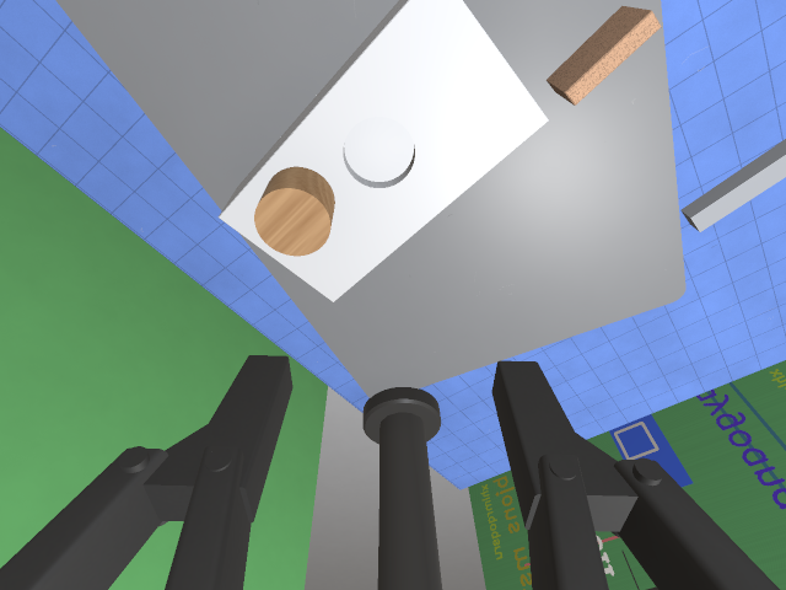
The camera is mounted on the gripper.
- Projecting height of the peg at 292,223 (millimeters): 34
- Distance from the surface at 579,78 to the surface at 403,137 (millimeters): 113
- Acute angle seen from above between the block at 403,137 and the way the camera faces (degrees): 48
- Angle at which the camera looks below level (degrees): 53
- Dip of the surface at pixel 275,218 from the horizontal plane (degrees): 0
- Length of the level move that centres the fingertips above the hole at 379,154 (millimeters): 14
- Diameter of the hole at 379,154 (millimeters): 46
